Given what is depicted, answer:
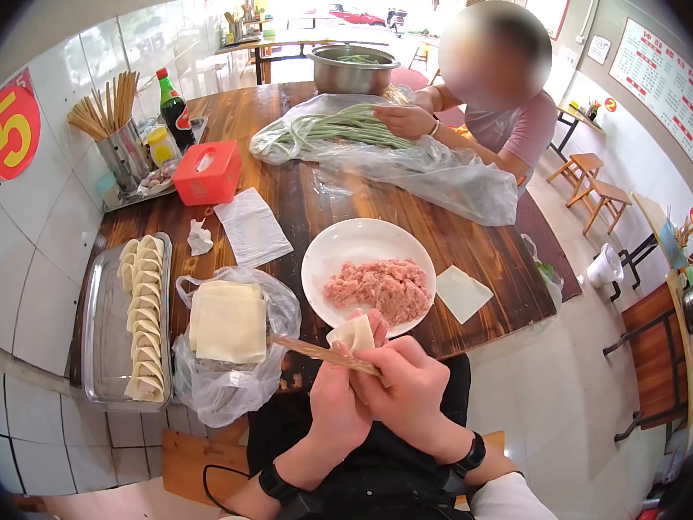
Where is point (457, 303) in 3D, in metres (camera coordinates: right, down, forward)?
(0.180, 0.070, 0.400)

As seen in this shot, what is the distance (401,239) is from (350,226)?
87 mm

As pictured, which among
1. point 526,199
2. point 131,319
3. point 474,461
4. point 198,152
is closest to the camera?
point 474,461

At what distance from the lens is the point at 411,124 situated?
52.5 cm

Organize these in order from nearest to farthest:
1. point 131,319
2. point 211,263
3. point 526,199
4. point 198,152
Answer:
point 131,319 < point 211,263 < point 198,152 < point 526,199

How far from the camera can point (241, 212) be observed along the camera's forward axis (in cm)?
45.8

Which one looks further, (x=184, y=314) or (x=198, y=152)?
(x=198, y=152)

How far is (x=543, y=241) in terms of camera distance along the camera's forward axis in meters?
1.495

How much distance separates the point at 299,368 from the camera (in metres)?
0.334

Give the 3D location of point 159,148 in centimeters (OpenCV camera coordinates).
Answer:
(-44.9, -27.2, 48.2)

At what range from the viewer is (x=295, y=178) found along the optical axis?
525 mm

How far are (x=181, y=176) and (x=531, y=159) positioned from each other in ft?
2.648

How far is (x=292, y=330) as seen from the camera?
349 millimetres

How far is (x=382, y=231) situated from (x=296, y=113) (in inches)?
16.13

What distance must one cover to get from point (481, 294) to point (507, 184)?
24.6 centimetres

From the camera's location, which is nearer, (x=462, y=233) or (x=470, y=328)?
(x=470, y=328)

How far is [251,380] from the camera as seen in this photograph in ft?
0.773

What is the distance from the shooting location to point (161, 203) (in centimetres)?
46.6

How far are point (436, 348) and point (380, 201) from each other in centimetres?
29.1

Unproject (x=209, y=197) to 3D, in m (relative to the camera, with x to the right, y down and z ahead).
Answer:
(-0.260, -0.119, 0.448)

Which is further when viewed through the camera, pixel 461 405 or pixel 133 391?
pixel 461 405

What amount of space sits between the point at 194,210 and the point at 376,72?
67.1cm

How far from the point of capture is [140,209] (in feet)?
1.500
